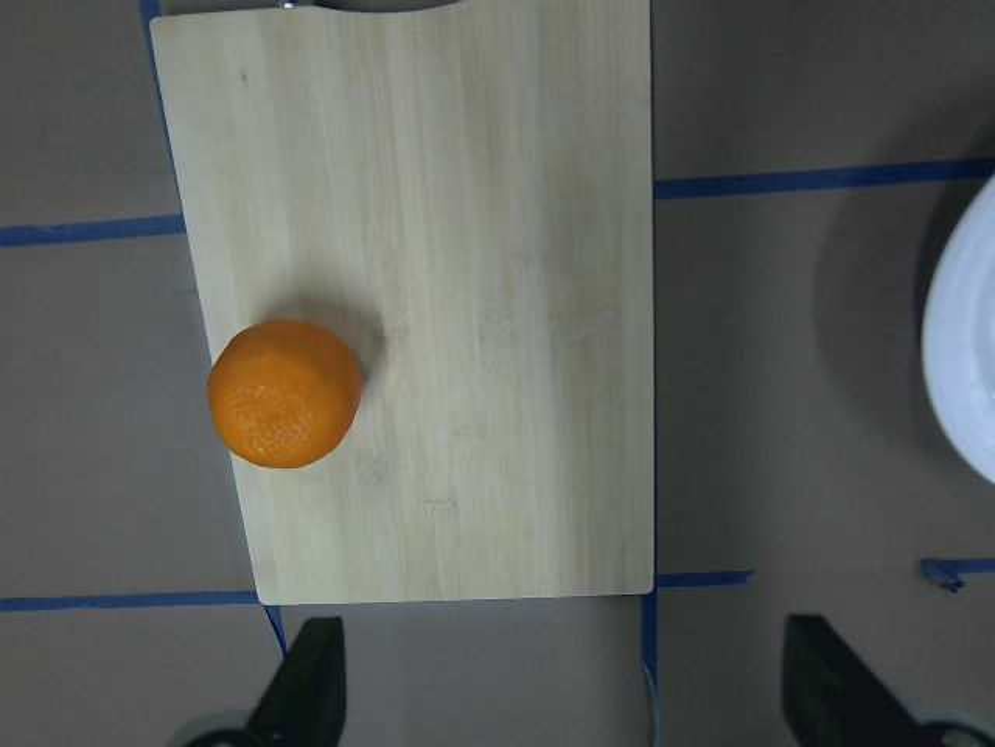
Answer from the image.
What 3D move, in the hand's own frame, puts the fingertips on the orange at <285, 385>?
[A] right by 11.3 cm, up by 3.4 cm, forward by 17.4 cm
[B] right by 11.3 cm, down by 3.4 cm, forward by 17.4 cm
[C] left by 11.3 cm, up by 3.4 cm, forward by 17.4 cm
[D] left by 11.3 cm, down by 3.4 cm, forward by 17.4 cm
C
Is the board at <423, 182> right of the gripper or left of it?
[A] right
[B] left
B
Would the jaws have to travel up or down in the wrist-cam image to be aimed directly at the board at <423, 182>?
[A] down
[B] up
B
